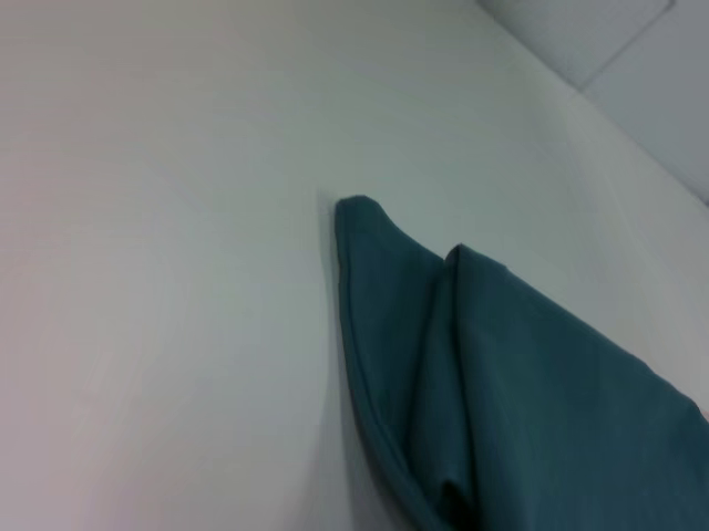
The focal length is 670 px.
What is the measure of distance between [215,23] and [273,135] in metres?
0.09

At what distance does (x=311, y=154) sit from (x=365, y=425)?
16.2 cm

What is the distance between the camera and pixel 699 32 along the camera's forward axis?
1011mm

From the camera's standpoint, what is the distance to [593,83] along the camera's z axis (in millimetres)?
1058

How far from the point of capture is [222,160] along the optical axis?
0.30 m

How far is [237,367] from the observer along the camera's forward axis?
22.9cm

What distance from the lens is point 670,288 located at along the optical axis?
0.69 meters

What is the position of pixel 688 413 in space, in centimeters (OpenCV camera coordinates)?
(23.5, 9.9, 47.1)

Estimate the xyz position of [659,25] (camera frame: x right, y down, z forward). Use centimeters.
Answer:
(45.8, -35.9, 100.0)

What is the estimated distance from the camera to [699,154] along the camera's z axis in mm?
1169

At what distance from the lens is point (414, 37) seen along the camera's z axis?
64.1 centimetres

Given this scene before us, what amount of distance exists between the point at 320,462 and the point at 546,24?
921 mm

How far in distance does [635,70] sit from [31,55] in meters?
0.99

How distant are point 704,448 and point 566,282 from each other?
14.0cm

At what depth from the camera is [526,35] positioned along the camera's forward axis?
3.273 ft

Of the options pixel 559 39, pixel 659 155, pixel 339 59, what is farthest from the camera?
pixel 659 155

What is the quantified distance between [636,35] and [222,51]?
0.84 metres

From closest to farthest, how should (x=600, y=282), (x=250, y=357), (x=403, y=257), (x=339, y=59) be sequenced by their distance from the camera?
(x=250, y=357)
(x=403, y=257)
(x=339, y=59)
(x=600, y=282)

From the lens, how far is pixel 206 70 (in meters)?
0.34

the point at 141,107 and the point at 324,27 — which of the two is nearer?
the point at 141,107

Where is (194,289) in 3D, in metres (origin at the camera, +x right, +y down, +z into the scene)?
(-0.054, 0.007, 0.239)

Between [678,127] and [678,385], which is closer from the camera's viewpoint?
[678,385]

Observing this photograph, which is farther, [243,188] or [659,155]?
[659,155]
